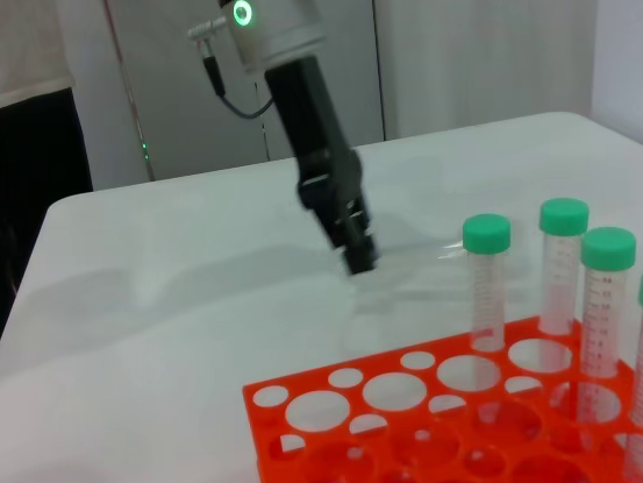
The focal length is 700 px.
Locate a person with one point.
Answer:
[13,153]

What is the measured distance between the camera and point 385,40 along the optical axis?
161.2 centimetres

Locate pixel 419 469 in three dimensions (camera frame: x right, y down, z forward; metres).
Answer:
(0.041, 0.095, 0.293)

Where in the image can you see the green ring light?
[242,12]

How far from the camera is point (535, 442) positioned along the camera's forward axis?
29.8 centimetres

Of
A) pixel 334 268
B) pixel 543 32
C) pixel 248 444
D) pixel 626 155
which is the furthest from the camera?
pixel 543 32

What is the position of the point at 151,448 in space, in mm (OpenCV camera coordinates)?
(-96, 117, 400)

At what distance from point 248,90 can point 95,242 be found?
47.73 inches

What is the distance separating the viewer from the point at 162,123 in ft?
6.029

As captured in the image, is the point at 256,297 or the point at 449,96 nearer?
the point at 256,297

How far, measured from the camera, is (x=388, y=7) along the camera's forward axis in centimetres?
154.6

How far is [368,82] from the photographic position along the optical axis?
1.736 metres

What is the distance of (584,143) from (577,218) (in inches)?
19.95

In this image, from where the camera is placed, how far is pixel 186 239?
643 millimetres

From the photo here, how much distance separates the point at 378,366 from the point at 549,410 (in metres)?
0.084

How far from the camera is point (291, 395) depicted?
339mm

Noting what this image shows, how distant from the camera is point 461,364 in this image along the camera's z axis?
36.1 cm

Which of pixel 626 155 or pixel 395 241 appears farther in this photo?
pixel 626 155

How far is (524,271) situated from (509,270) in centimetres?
1.1
